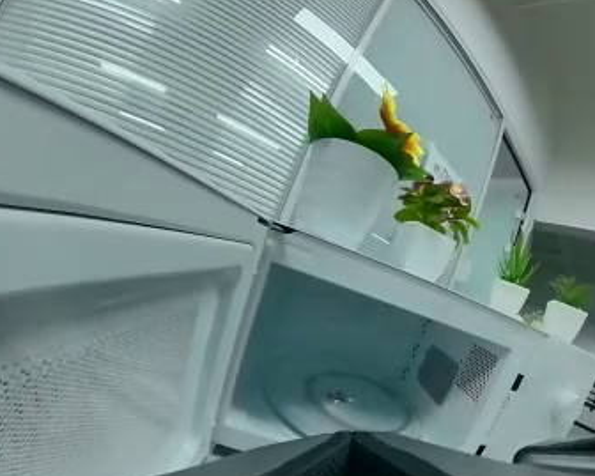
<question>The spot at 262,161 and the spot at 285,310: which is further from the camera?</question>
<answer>spot at 262,161</answer>
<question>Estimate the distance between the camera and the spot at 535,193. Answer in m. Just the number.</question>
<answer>1.868</answer>
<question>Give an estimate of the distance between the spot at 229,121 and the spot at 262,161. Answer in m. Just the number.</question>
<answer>0.157</answer>
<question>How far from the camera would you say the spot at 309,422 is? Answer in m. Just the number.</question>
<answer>0.269</answer>
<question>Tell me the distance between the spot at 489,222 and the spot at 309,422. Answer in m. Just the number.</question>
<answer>1.919</answer>
